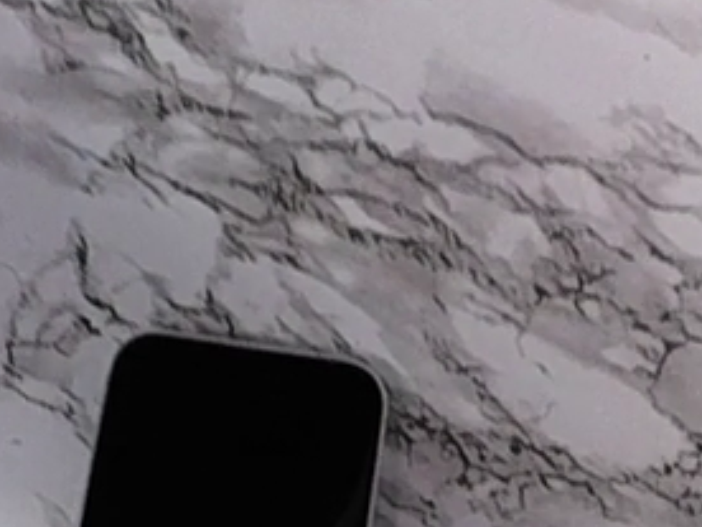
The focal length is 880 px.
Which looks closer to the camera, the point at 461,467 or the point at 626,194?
the point at 461,467

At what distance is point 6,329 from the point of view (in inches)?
8.91

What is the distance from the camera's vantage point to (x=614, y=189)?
0.845 feet

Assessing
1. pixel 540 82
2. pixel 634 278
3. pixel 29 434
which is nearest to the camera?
pixel 29 434

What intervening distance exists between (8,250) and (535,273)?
0.15 metres

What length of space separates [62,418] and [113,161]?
7.6 cm

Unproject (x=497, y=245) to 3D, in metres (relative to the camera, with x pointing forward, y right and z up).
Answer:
(0.248, 0.042, 0.005)

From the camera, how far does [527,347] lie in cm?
23.7

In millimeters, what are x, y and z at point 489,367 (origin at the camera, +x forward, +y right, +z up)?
(234, 38, -28)

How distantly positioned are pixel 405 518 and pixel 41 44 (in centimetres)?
18.0

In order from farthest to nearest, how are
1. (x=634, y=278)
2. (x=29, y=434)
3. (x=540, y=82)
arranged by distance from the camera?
1. (x=540, y=82)
2. (x=634, y=278)
3. (x=29, y=434)

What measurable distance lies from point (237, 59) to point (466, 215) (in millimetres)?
84

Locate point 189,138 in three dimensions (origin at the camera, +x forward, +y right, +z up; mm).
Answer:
(251, -47, 37)

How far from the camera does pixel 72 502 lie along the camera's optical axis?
0.693ft

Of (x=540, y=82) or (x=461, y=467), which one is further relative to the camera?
(x=540, y=82)

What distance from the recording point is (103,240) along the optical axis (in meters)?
0.24

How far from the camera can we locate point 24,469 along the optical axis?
0.699 ft

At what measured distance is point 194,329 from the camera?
0.758 feet

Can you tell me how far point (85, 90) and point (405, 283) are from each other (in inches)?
4.43

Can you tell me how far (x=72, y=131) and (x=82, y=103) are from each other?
0.01m

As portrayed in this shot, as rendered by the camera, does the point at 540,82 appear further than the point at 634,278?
Yes

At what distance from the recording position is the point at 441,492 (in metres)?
0.22

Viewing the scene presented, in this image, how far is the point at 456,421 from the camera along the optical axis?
228mm
